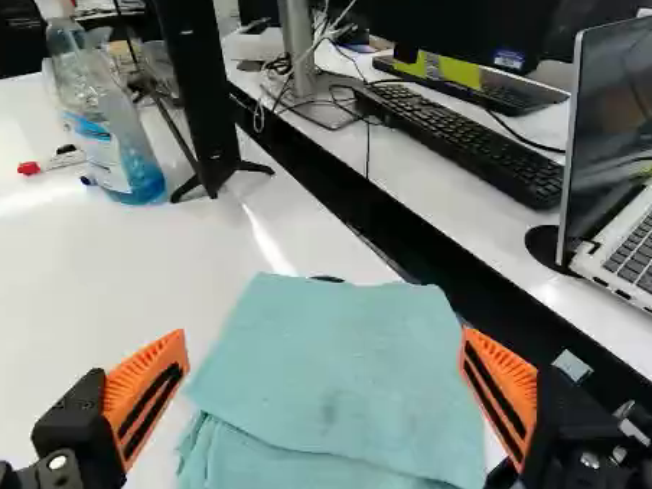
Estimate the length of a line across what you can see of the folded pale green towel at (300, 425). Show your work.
Physical size ≈ 21.2 cm
Endpoints: (192, 418), (485, 439)
Size in pixels = sqrt((485 - 192)^2 + (439 - 418)^2) = 294 px
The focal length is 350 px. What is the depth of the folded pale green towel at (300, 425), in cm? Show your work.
Distance = focal length * physical size / size in pixels = 350 * 21.2 / 294 = 25.2 cm
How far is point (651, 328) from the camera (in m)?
0.326
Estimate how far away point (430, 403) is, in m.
0.249
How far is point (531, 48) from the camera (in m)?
0.416
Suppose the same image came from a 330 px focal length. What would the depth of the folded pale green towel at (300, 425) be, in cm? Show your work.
Distance = focal length * physical size / size in pixels = 330 * 21.2 / 294 = 23.8 cm
